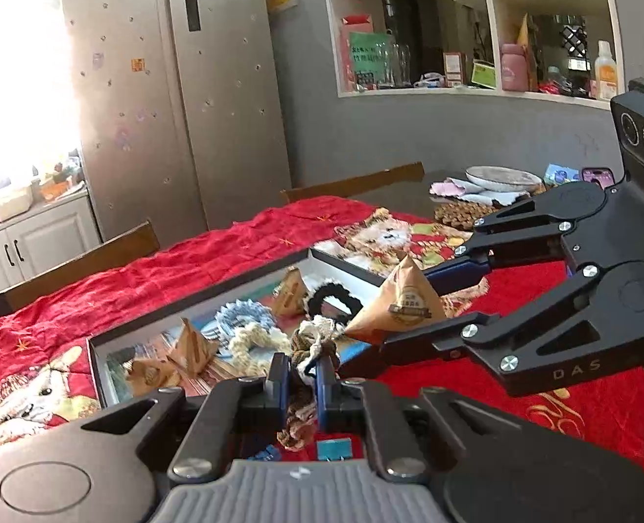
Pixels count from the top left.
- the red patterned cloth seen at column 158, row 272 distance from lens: 579 millimetres.
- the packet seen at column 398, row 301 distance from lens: 175 millimetres.
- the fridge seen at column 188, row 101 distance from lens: 1340 millimetres.
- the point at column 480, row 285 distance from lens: 451 millimetres.
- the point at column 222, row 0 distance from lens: 1268 millimetres.
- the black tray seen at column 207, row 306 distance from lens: 435 millimetres.
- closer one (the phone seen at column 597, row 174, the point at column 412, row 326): The point at column 412, row 326.
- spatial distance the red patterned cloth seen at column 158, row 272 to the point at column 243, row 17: 1371 millimetres.
